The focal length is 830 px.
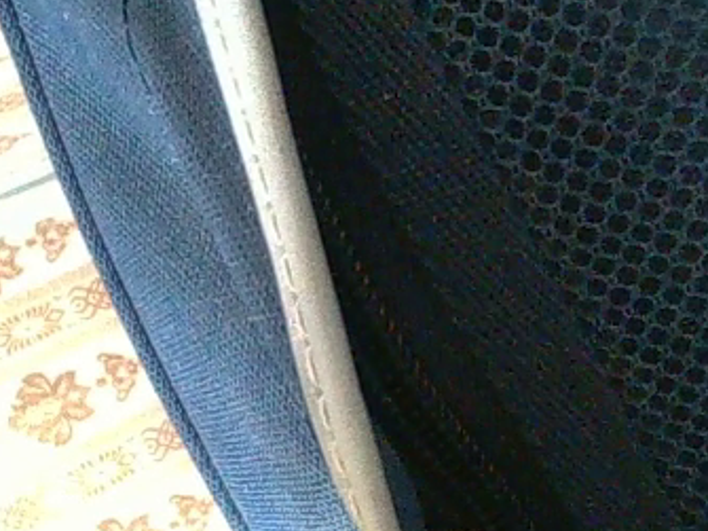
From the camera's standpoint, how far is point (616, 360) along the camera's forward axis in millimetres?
90

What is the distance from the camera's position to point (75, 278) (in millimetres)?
761

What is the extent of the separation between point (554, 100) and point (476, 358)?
30mm

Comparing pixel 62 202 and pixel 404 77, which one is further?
pixel 62 202

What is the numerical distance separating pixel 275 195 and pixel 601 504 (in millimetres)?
53

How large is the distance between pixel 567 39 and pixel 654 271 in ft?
0.087

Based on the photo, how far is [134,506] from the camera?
0.739 metres

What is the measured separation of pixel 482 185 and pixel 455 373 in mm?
22

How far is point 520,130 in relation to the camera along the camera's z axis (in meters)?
0.088

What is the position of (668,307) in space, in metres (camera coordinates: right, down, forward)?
(0.034, 0.005, 0.087)

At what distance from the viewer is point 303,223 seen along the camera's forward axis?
6.9cm

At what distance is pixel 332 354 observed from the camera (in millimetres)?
70

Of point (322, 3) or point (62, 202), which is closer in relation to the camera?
point (322, 3)

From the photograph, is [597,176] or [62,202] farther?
[62,202]

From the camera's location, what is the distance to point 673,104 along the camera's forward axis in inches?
3.21

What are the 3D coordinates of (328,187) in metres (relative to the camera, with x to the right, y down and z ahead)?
(-0.003, -0.009, 0.094)

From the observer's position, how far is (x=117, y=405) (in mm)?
751

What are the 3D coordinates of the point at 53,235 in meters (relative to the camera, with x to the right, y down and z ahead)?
(-0.268, -0.027, 0.763)

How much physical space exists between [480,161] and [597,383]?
2.8 cm

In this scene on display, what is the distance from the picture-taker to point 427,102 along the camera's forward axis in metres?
0.090
